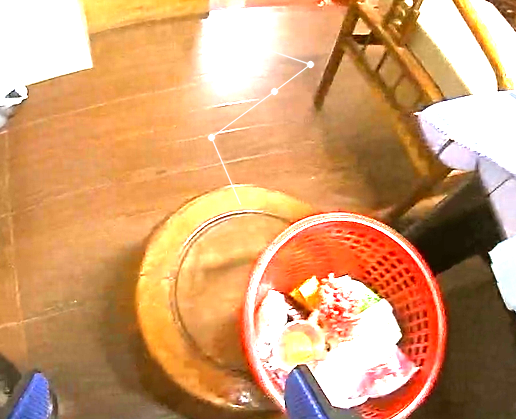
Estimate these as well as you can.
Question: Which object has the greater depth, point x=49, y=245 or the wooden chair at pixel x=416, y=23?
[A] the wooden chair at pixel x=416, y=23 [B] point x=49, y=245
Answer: B

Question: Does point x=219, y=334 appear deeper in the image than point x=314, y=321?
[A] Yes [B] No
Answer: A

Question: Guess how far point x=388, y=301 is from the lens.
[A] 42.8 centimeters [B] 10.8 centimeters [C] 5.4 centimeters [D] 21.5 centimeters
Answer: A

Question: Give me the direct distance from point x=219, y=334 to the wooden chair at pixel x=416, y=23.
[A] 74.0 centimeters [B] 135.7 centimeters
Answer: A

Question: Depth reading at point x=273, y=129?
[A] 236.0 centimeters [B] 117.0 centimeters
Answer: B

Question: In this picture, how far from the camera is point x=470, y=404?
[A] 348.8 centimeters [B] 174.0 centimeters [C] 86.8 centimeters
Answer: C

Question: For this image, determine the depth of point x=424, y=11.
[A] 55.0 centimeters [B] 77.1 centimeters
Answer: B

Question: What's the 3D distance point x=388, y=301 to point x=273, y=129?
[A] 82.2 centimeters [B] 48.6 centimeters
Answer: A

